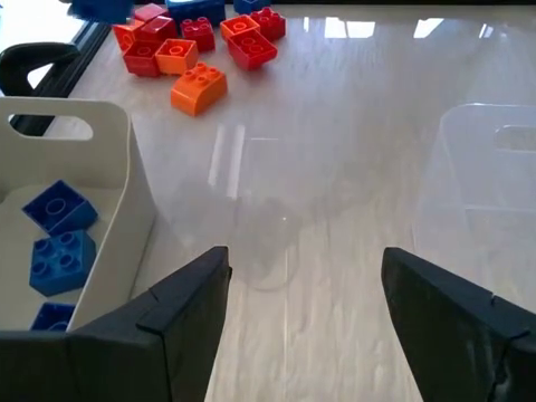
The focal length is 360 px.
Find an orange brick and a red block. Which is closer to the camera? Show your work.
Orange brick: at (199, 88), depth ~ 32.5 cm
Red block: at (251, 49), depth ~ 35.9 cm
Depths: 32.5 < 35.9
Answer: orange brick
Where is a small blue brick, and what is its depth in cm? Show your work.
Position in the image: (65, 251)
Edges: (55, 237), (69, 290)
Size in pixels = sqrt((69 - 55)**2 + (290 - 237)**2) = 55 px
Actual size ~ 3.6 cm
Distance from the camera = focal length * actual size / size in pixels = 360 * 3.6 / 55 = 23.6 cm
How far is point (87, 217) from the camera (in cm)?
24.8
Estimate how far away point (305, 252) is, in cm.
24.4
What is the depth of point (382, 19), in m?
0.419
